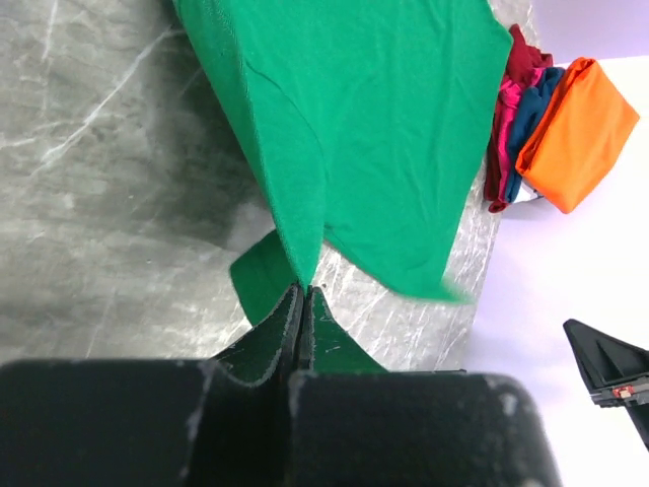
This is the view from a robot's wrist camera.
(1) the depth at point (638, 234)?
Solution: 721 millimetres
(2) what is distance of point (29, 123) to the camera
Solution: 196 millimetres
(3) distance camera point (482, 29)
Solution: 572 millimetres
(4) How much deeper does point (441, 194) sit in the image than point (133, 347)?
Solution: 311 millimetres
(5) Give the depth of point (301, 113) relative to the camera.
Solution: 323 millimetres
